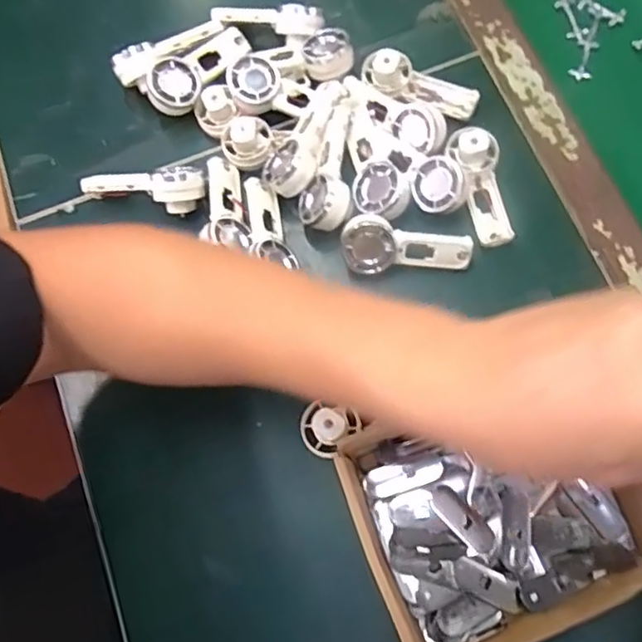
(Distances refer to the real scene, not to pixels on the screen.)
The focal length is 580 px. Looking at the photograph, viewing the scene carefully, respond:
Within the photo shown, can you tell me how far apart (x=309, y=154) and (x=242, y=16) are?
0.474 ft

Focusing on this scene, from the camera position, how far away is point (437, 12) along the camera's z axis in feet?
1.629

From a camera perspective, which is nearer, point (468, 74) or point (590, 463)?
point (590, 463)

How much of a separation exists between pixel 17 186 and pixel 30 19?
0.511 feet

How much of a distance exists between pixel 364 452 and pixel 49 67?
0.407 m

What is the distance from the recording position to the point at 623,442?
0.200 meters

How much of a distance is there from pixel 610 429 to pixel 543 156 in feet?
1.011

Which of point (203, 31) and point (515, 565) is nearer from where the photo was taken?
point (515, 565)

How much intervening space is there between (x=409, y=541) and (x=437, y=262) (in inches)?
7.63

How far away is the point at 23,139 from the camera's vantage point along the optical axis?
1.623ft

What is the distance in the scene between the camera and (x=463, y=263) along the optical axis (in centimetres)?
41.9

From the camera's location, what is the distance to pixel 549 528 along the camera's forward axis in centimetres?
35.8

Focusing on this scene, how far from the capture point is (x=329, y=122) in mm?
441

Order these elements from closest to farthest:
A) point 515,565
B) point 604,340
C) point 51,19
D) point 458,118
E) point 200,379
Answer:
1. point 604,340
2. point 200,379
3. point 515,565
4. point 458,118
5. point 51,19

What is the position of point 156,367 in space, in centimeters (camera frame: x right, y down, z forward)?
(-8.5, 2.5, 31.0)

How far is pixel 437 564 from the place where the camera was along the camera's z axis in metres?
0.354

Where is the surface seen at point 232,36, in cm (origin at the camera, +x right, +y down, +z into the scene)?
(-7.1, -23.3, 48.8)

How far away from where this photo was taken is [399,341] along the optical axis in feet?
0.834

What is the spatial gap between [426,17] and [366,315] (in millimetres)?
349

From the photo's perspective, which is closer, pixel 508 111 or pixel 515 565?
pixel 515 565

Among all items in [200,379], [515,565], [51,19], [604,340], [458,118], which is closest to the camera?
[604,340]

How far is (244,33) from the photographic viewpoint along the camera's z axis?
1.614 ft

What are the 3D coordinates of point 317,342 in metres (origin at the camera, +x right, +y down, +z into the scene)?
(-0.001, 0.010, 0.269)
